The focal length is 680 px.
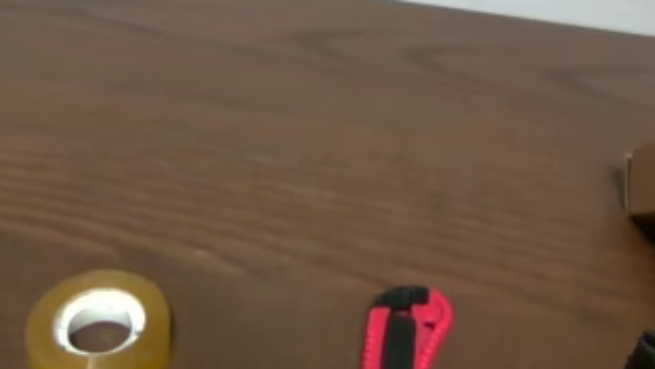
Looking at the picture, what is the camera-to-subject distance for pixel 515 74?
52.0 centimetres

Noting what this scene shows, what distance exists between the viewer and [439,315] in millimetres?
316

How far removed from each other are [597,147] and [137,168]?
29.4 cm

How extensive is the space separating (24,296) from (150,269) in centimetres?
5.7

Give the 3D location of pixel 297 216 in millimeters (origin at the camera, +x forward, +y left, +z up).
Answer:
(369, 17, -17)

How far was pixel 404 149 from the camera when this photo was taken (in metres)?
0.43

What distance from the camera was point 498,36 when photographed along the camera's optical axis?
57.0 centimetres

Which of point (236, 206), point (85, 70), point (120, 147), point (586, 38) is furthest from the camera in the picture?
point (586, 38)

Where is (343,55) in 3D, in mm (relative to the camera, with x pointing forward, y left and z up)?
(514, -11, 98)

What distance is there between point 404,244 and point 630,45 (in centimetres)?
35.0

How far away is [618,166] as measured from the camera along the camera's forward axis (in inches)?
17.31

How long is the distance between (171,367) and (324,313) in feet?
0.24

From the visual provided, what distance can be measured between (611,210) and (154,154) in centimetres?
26.9

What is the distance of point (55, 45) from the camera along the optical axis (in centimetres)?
48.1

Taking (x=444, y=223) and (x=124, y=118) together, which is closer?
(x=444, y=223)

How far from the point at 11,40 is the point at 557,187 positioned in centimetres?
38.6

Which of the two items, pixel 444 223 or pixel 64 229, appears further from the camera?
pixel 444 223

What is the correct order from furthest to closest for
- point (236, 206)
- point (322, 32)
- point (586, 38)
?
point (586, 38)
point (322, 32)
point (236, 206)

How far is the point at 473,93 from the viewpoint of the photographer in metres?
0.49

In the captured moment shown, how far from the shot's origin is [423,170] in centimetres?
41.4

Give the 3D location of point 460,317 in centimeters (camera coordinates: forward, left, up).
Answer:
(32.8, -6.2, -6.2)

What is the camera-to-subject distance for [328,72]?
0.49m

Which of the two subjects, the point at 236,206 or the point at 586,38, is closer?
the point at 236,206
